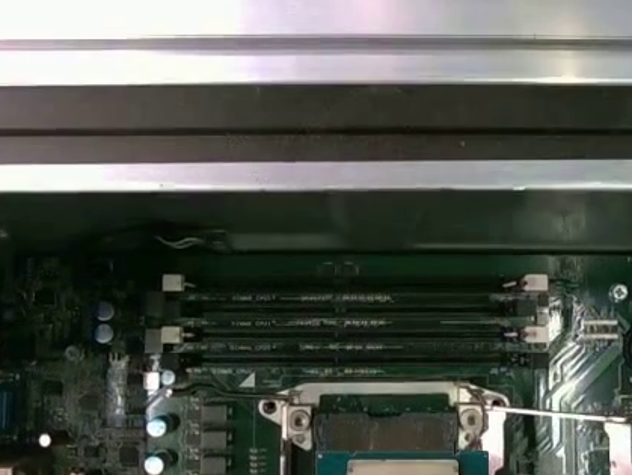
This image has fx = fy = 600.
Please tell me the depth of the green board seen at [587, 371] as seen from the camera.
A: 62.4 centimeters
B: 38.4 centimeters
C: 101.4 centimeters
D: 23.6 centimeters
D
I'd like the distance from the camera to pixel [495, 127].
A: 10.2 centimeters
B: 3.0 centimeters
C: 5.5 centimeters
D: 18.7 centimeters
A
Along the viewing direction, how far away is pixel [395, 177]?
A: 10.2 centimeters
B: 40.6 centimeters
C: 20.3 centimeters
D: 5.1 centimeters
A
Quick one: pixel [492, 184] nearer the lens than pixel [539, 49]?
A: No
B: Yes
B
I need to know which of pixel [462, 267] and pixel [249, 61] is farther from the camera.
A: pixel [249, 61]
B: pixel [462, 267]
A
